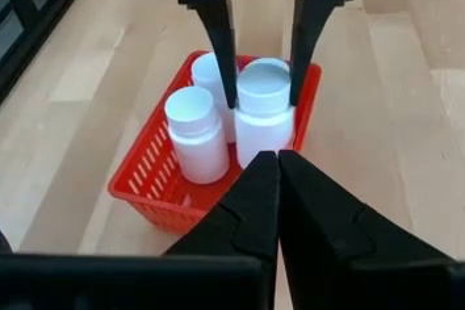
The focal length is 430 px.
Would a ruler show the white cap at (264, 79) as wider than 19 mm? Yes.
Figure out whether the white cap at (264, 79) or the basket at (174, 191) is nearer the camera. white cap
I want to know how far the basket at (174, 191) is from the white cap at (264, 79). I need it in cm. 12.0
